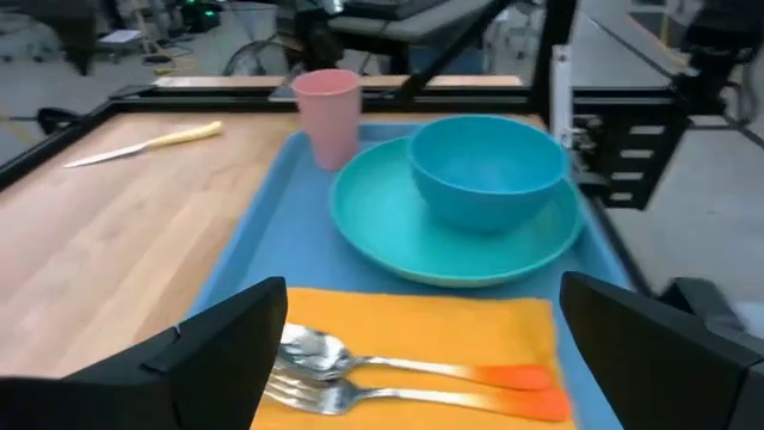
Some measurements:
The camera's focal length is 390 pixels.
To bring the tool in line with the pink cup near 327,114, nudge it left.
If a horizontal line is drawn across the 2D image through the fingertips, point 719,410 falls below it.
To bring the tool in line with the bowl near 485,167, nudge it right.
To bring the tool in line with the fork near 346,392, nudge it left.
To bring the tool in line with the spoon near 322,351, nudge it left.
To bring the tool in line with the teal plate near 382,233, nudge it left.
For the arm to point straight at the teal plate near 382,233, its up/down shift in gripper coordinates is 3.8 inches down.
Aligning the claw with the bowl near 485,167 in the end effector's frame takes 4.0 inches right and 1.5 inches down.
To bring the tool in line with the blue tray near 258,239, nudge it left.
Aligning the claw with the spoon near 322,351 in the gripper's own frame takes 2.2 inches left and 5.3 inches down.
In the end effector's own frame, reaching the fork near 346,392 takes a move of 1.5 inches left, 5.9 inches down and 4.5 inches forward.
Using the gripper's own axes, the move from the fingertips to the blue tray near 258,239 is 5.7 inches left, 4.1 inches down and 10.9 inches forward.
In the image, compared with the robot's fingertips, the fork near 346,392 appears lower.
